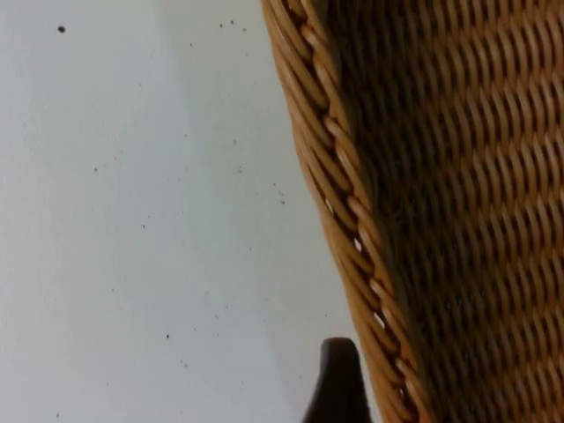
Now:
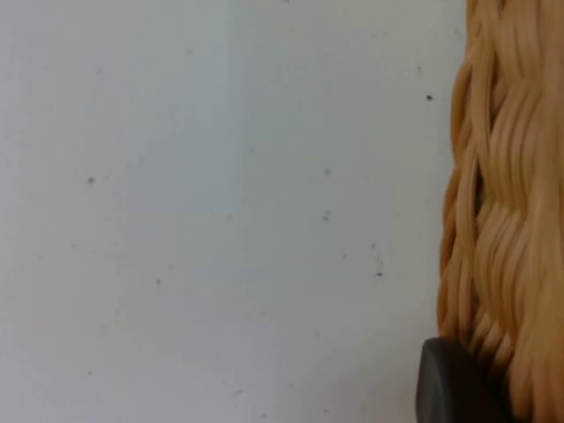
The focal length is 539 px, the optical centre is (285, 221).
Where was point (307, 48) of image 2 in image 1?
[203, 67]
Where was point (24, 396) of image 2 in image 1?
[74, 298]
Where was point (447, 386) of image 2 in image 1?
on the gripper
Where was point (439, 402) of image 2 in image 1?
on the gripper
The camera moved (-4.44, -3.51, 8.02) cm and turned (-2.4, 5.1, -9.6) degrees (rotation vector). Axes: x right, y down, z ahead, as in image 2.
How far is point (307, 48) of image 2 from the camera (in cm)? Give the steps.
Match in image 1: (203, 67)
Lens distortion: small
Without the rotation = (203, 67) rotated by (2.4, -5.1, 9.6) degrees = (182, 24)
Shift in x = 182 - 307 = -125 px
Pixels from centre = 182 - 285 = -103 px
Depth = (focal length × move right - pixels from centre × move ahead) / shift = (539 × (-4.44) - (-103) × 8.02) / (-125) = (-2393.16 - (-826.06)) / (-125) = -1567.1 / (-125) = 12.5 cm
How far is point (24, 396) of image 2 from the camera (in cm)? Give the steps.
Match in image 1: (74, 298)
Lens distortion: small
Without the rotation = (74, 298) rotated by (2.4, -5.1, 9.6) degrees = (9, 236)
Shift in y = 236 - 396 = -160 px
Pixels from centre = 236 - 221 = 15 px
Depth = (focal length × move down - pixels from centre × move ahead) / shift = (539 × (-3.51) - 15 × 8.02) / (-160) = (-1891.89 - 120.3) / (-160) = -2012.19 / (-160) = 12.6 cm
